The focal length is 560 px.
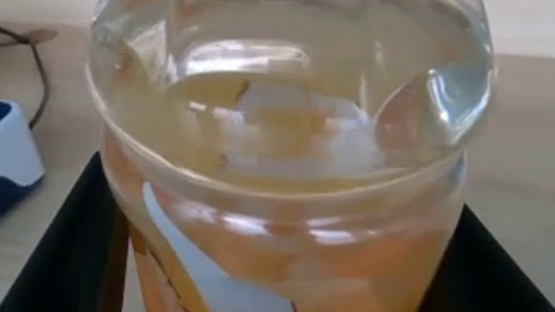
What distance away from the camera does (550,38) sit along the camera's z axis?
0.553m

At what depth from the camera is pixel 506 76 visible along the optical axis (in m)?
0.534

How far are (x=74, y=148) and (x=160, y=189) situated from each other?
16.21 inches

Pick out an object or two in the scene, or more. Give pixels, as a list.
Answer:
- bottle (288, 210)

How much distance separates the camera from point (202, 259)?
0.282 ft

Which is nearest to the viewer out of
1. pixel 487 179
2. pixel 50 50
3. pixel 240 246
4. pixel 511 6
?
pixel 240 246

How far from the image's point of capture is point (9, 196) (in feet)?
1.290

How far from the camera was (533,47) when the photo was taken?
0.560m

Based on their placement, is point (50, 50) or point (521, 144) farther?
point (50, 50)

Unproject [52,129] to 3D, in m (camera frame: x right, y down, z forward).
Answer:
(-0.203, -0.024, 0.493)

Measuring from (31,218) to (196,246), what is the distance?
34.7cm

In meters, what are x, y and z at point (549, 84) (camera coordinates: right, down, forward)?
(0.233, -0.061, 0.518)

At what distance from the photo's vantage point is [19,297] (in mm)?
79

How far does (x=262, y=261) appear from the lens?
0.082 m

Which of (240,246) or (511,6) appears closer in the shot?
(240,246)

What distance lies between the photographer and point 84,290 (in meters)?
0.084

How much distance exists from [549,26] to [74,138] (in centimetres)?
44.1

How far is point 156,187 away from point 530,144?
415 millimetres
